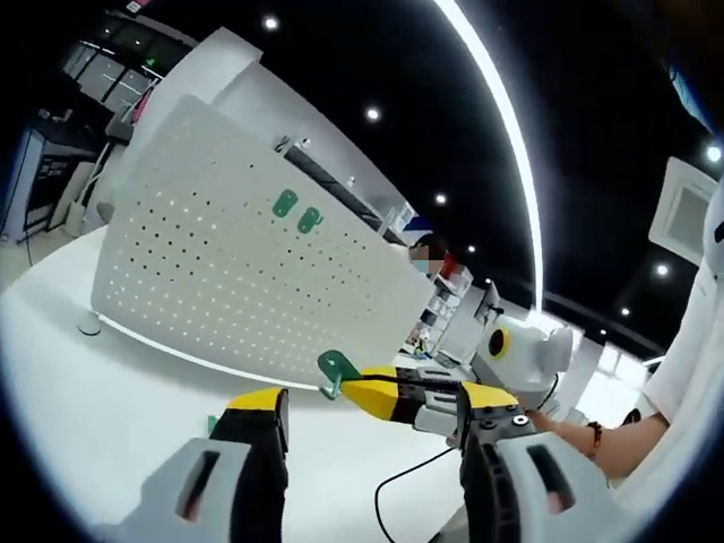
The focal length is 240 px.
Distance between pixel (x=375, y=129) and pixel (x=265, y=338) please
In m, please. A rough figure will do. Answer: 3.24 metres
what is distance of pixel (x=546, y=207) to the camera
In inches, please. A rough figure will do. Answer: 92 inches
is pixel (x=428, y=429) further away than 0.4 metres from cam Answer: nope
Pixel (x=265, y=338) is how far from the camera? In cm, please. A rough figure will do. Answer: 40 centimetres
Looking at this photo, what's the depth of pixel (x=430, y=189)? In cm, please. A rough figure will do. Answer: 355 centimetres
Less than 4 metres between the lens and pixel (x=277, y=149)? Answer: yep
